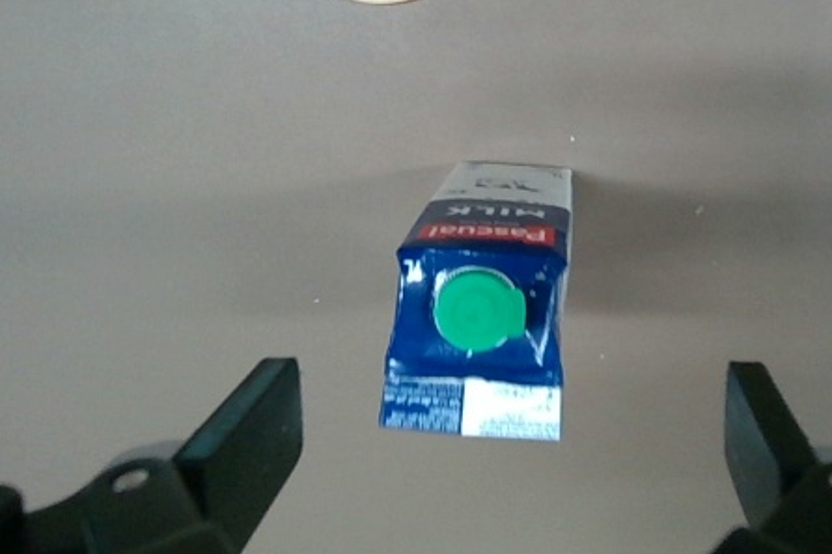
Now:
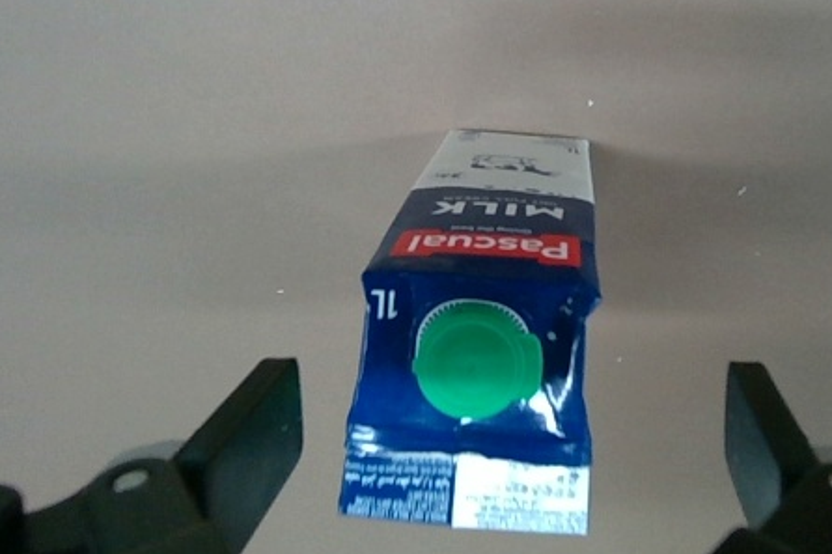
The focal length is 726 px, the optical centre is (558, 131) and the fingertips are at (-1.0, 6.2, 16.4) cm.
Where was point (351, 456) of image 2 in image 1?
[388, 381]
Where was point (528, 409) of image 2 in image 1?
[516, 345]
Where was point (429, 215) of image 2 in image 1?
[444, 215]
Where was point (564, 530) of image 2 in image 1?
[543, 437]
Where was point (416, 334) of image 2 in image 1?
[436, 291]
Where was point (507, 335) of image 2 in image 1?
[501, 292]
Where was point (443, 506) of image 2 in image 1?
[455, 419]
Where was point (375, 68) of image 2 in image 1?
[397, 112]
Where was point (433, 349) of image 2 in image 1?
[448, 302]
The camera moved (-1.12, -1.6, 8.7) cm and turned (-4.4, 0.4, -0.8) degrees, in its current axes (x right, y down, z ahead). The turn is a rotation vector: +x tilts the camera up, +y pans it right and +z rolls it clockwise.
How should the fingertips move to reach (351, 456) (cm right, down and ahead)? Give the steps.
In image 1: (388, 381)
Lens distortion: small
Corrected for the turn = (388, 381) rotated by (4.4, -0.4, 0.8) degrees = (384, 318)
Disparity in y = 318 − 456 = -138 px
Pixels from centre = 318 − 131 = 187 px
Depth = (focal length × move down − pixels from centre × move ahead) / disparity = (726 × (-1.6) − 187 × 8.7) / (-138) = (-1161.6 − 1626.9) / (-138) = -2788.5 / (-138) = 20.2 cm
Right of the camera = (x − centre x) × depth / focal length = (351 − 558) × 20.2 / 726 = -5.8 cm
Down from the camera = (y − centre y) × depth / focal length = (456 − 131) × 20.2 / 726 = 9.0 cm
From the fingertips = (right, down, depth) − fingertips = (-5.8, 9.0, 20.2) − (-1.0, 6.2, 16.4) = (-4.8, 2.8, 3.8) cm
Between the fingers? no
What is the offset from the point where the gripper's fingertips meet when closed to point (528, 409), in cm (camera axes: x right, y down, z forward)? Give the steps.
In image 1: (516, 345)
Lens distortion: small
Corrected for the turn = (516, 345) rotated by (4.4, -0.4, 0.8) degrees = (509, 285)
Disparity in y = 285 − 409 = -124 px
Pixels from centre = 285 − 131 = 154 px
Depth = (focal length × move down − pixels from centre × move ahead) / disparity = (726 × (-1.6) − 154 × 8.7) / (-124) = (-1161.6 − 1339.8) / (-124) = -2501.4 / (-124) = 20.2 cm
Right of the camera = (x − centre x) × depth / focal length = (528 − 558) × 20.2 / 726 = -0.8 cm
Down from the camera = (y − centre y) × depth / focal length = (409 − 131) × 20.2 / 726 = 7.7 cm
From the fingertips = (right, down, depth) − fingertips = (-0.8, 7.7, 20.2) − (-1.0, 6.2, 16.4) = (0.2, 1.5, 3.8) cm
Between the fingers? no
